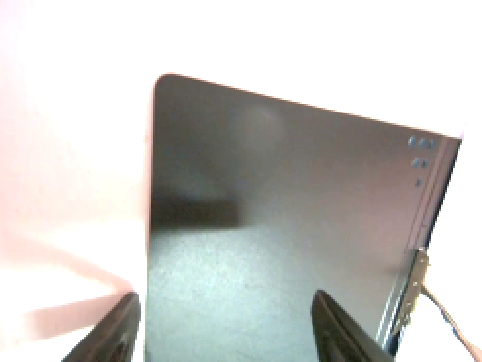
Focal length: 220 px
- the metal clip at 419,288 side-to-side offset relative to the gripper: right by 8.0 inches
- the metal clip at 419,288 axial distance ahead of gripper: 3.5 inches
